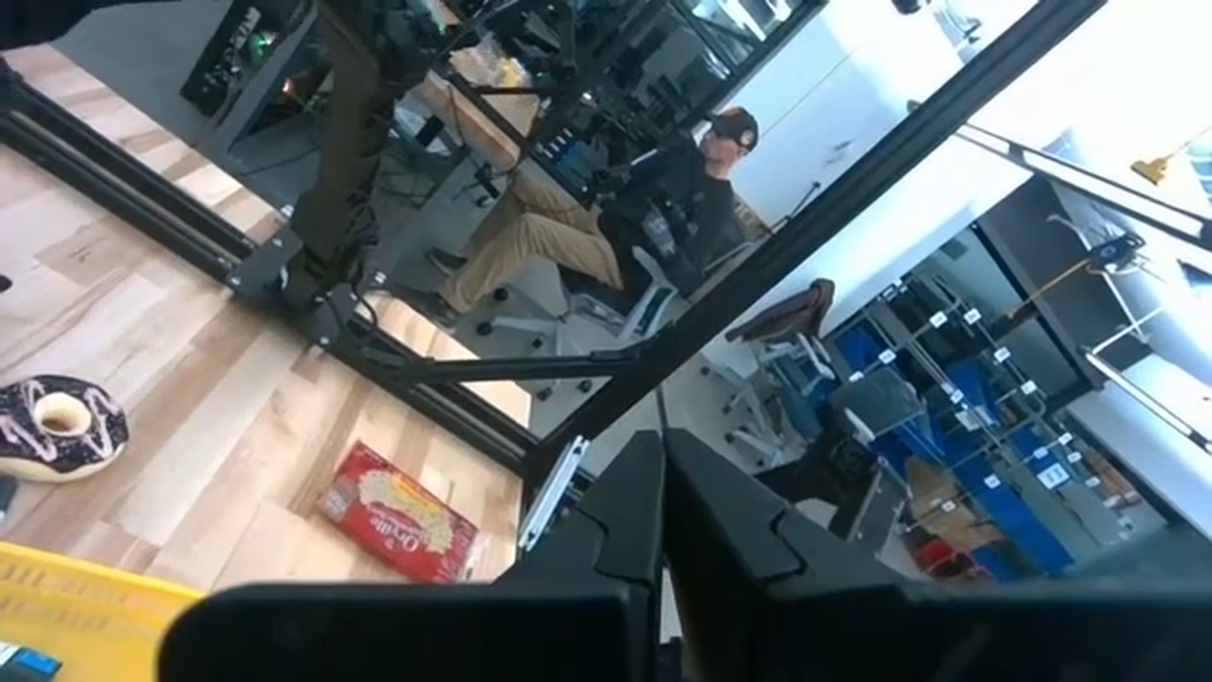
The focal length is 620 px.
Figure out the length of the popcorn bag.
Answer:
The maximum extent of the popcorn bag is roughly 162 millimetres.
Quick one: the popcorn bag or the yellow basket, which is farther out from the camera?
Answer:
Of the yellow basket and the popcorn bag, the camera is farther from the popcorn bag.
Let me know the depth of the donut.
Answer:
Seen from the camera, the donut lies at a depth of 427 millimetres.
